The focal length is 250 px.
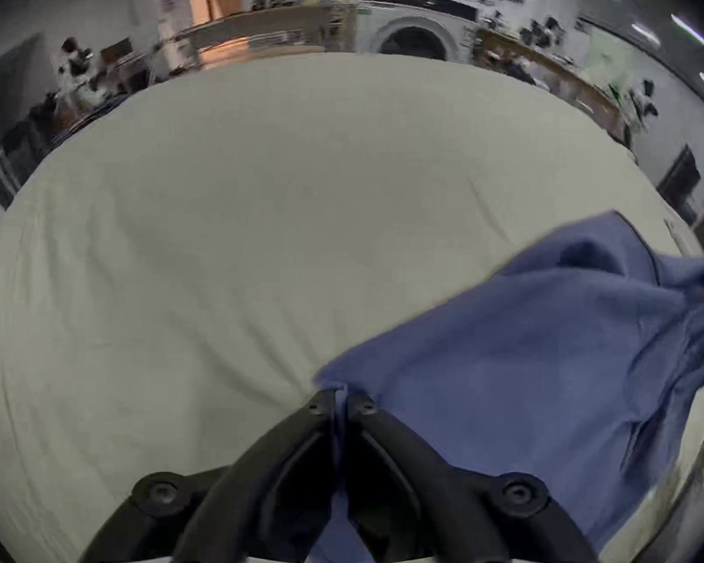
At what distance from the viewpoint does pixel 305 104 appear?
25.2 centimetres

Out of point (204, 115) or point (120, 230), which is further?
point (204, 115)

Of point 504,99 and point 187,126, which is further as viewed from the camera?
point 504,99

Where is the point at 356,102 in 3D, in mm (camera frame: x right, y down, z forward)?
(9, -224, 260)

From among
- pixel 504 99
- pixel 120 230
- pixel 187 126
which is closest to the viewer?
pixel 120 230

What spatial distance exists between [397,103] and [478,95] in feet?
0.75

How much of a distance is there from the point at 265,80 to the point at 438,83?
31.0 cm

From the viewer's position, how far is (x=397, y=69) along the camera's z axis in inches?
15.12

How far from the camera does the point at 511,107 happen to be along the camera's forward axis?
337 millimetres

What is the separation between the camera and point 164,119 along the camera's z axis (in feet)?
0.82

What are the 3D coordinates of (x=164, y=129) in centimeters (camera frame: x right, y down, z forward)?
(-25.2, -21.1, 23.1)

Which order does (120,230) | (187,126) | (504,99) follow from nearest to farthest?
1. (120,230)
2. (187,126)
3. (504,99)

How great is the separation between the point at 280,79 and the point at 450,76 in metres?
0.37

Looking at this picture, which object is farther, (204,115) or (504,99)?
(504,99)

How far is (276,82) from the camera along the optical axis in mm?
310

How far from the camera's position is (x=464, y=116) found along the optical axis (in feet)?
0.88

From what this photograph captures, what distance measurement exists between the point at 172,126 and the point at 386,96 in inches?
11.70

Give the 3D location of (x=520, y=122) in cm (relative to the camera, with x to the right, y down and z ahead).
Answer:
(28.7, -26.6, 29.9)

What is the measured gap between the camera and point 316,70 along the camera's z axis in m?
0.35

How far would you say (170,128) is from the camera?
0.757ft

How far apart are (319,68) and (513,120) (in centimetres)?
36.5

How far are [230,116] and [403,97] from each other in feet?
0.76

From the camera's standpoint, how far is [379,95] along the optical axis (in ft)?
0.92
